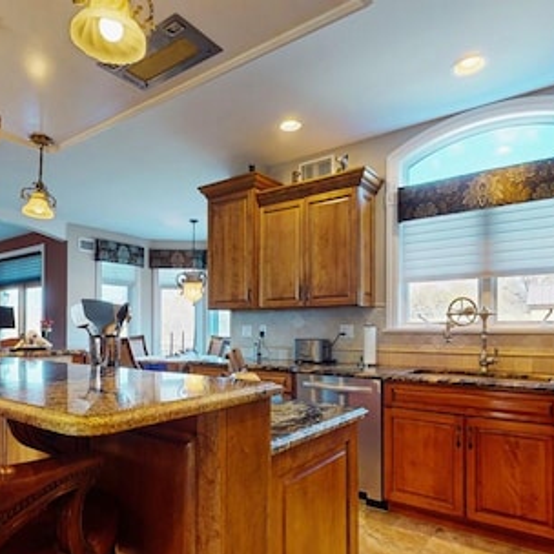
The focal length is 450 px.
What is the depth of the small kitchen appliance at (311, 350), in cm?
371.9
